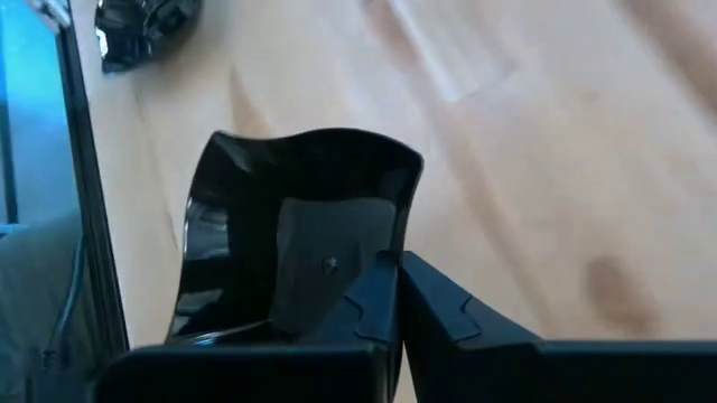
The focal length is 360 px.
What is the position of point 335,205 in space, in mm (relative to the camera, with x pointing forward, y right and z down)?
(126, -10, 1)

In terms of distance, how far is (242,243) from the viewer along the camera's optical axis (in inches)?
5.11

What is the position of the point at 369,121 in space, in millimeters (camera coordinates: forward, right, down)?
(194, 3, -43)

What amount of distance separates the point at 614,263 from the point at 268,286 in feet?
0.453

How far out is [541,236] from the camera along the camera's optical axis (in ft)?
0.516

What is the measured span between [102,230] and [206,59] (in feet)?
0.447

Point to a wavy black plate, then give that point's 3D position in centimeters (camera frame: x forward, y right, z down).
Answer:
(298, 242), at (12.9, -2.3, 1.5)

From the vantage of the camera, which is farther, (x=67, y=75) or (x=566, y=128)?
(x=67, y=75)

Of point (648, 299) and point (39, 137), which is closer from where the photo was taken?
point (648, 299)

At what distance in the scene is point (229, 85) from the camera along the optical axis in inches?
9.06

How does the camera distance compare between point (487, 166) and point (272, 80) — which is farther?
point (272, 80)

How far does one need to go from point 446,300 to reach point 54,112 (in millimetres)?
349

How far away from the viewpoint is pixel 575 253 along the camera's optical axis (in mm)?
152

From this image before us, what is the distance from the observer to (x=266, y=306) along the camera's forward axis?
0.128m

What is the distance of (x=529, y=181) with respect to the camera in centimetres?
16.3

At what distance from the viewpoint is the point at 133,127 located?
0.827ft

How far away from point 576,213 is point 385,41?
130mm

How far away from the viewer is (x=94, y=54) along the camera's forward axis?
0.279m
